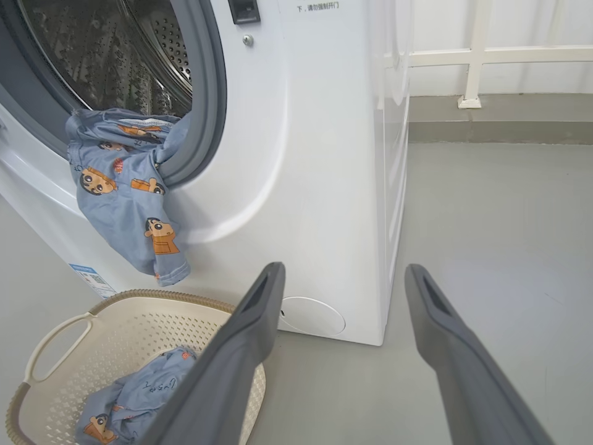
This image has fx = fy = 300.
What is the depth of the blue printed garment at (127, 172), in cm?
38.0
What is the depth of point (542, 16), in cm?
78.4
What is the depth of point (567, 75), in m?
0.91
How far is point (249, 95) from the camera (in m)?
0.26
